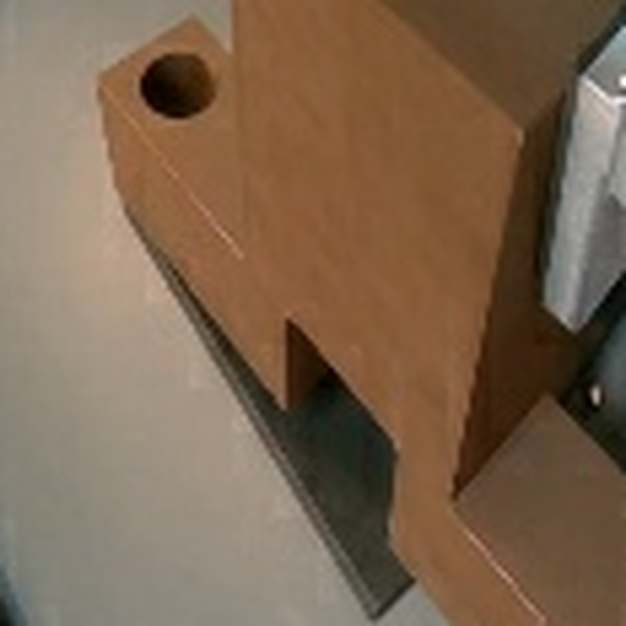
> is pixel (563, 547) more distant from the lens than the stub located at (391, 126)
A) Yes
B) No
A
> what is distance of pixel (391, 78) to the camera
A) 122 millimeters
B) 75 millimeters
A
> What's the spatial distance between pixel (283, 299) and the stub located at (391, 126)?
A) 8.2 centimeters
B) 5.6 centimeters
B
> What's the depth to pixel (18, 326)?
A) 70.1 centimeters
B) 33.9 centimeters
B
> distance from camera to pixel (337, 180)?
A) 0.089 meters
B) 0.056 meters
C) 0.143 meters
C
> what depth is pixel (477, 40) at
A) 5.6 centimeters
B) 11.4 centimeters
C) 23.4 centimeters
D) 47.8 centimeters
B
